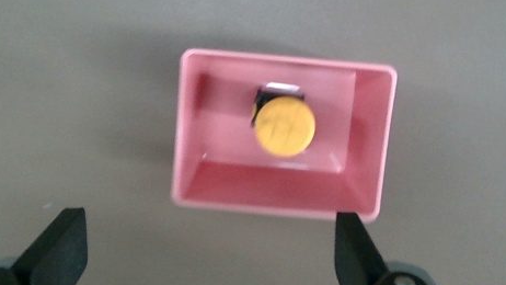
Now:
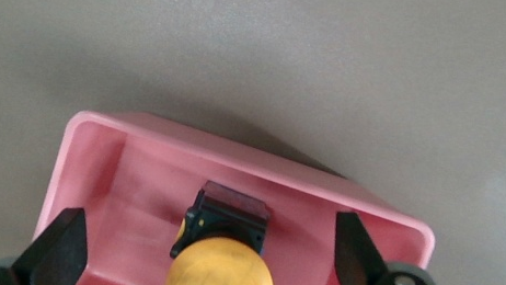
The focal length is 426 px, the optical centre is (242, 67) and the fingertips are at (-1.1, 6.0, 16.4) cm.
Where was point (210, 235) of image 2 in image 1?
[273, 98]
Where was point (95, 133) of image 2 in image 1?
[196, 62]
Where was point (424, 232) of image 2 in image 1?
[391, 72]
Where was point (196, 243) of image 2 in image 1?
[267, 104]
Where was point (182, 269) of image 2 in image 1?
[262, 117]
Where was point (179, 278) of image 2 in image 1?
[262, 122]
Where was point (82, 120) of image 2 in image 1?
[189, 53]
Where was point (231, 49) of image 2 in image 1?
[256, 0]
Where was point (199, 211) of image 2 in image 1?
[262, 96]
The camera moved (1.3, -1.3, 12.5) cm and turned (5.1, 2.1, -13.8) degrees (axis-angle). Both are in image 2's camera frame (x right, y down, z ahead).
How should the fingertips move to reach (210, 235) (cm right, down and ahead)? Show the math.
Match in image 1: (273, 98)
Lens distortion: small
Without the rotation = (273, 98) rotated by (-5.1, -2.1, 13.8) degrees = (245, 141)
Parallax in y = 141 - 235 = -94 px
Pixels from centre = 141 - 67 = 74 px
Depth = (focal length · move down - pixels from centre · move ahead) / parallax = (426 · (-1.3) - 74 · 12.5) / (-94) = (-553.8 - 925) / (-94) = -1478.8 / (-94) = 15.7 cm
Right of the camera = (x - centre x) · depth / focal length = (210 - 242) · 15.7 / 426 = -1.2 cm
Down from the camera = (y - centre y) · depth / focal length = (235 - 67) · 15.7 / 426 = 6.2 cm
Offset = (right, down, depth) - fingertips = (-1.2, 6.2, 15.7) - (-1.1, 6.0, 16.4) = (-0.1, 0.2, -0.7) cm
Is that point where the fingertips would close? yes
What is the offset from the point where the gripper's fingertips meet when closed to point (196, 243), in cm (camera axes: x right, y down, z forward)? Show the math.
Match in image 1: (267, 104)
Lens distortion: small
Without the rotation = (267, 104) rotated by (-5.1, -2.1, 13.8) degrees = (237, 145)
Parallax in y = 145 - 243 = -98 px
Pixels from centre = 145 - 67 = 78 px
Depth = (focal length · move down - pixels from centre · move ahead) / parallax = (426 · (-1.3) - 78 · 12.5) / (-98) = (-553.8 - 975) / (-98) = -1528.8 / (-98) = 15.6 cm
Right of the camera = (x - centre x) · depth / focal length = (196 - 242) · 15.6 / 426 = -1.7 cm
Down from the camera = (y - centre y) · depth / focal length = (243 - 67) · 15.6 / 426 = 6.4 cm
Offset = (right, down, depth) - fingertips = (-1.7, 6.4, 15.6) - (-1.1, 6.0, 16.4) = (-0.6, 0.4, -0.8) cm
Is that point where the fingertips would close? yes
